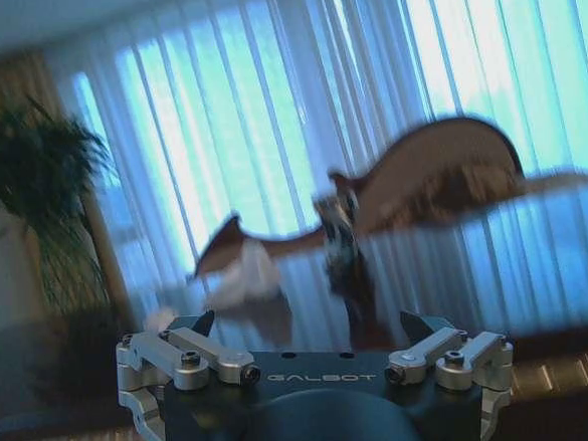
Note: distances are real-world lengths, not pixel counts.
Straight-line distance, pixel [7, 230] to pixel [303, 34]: 2.34 m.
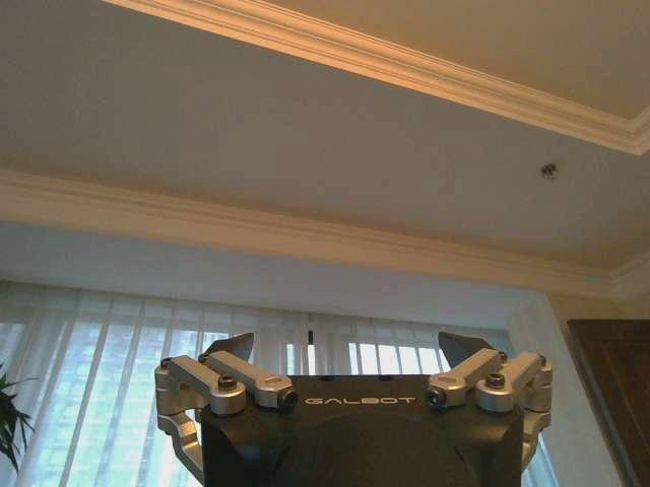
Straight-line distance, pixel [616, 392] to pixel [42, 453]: 3.02 m.
